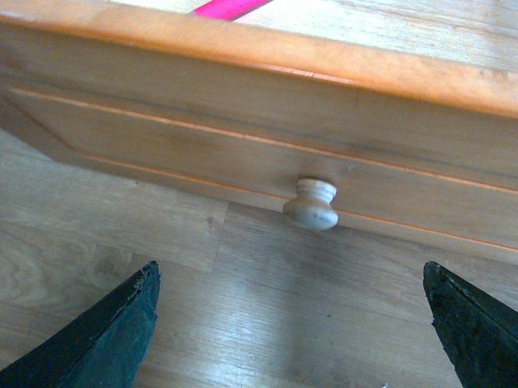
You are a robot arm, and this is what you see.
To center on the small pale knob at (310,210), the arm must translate right.
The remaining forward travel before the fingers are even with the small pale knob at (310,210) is 4.1 cm.
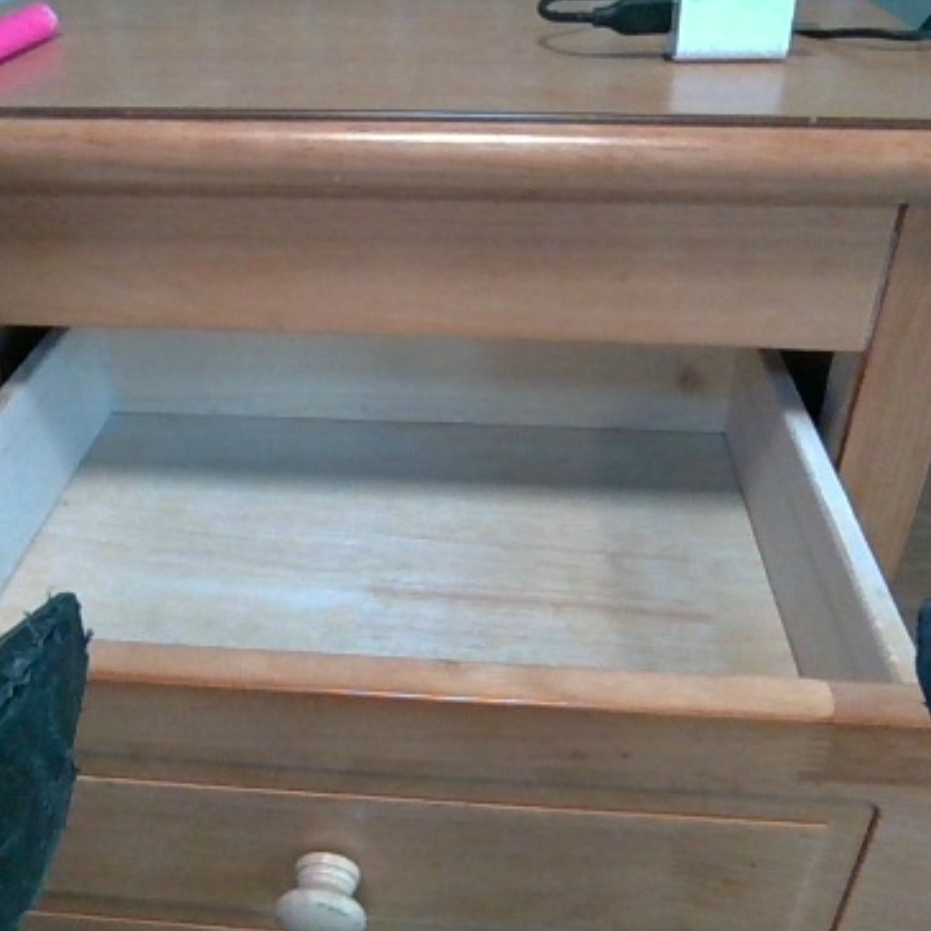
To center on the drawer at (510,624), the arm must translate right.
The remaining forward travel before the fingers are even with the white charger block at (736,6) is 35.8 cm.
